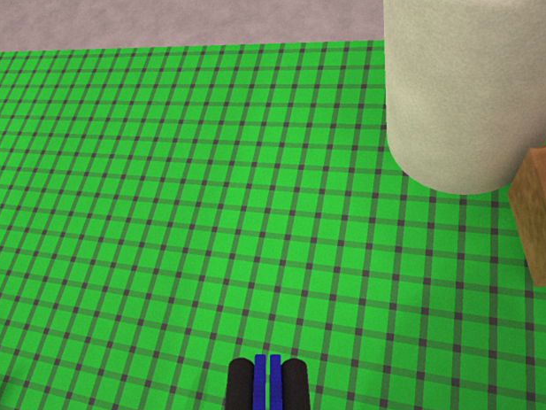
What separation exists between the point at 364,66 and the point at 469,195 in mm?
66

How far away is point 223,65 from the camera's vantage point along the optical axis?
199 mm

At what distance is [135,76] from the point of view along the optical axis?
0.209 metres

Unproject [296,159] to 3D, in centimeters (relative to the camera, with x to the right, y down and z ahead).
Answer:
(0.9, -1.7, 17.0)

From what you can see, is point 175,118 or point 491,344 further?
point 175,118

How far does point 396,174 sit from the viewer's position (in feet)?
0.519

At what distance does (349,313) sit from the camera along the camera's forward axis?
14.2cm

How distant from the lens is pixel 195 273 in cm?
16.0

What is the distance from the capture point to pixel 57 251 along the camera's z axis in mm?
178

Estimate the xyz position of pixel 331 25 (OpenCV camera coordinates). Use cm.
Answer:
(17.6, -54.1, 137.5)

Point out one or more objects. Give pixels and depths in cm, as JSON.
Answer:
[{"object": "cylinder", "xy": [483, 78], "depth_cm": 10.0}]

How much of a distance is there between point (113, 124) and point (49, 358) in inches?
3.90

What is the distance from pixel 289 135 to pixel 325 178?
0.024 meters

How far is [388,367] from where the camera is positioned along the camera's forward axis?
0.437 ft

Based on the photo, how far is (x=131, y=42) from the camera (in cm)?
156.0
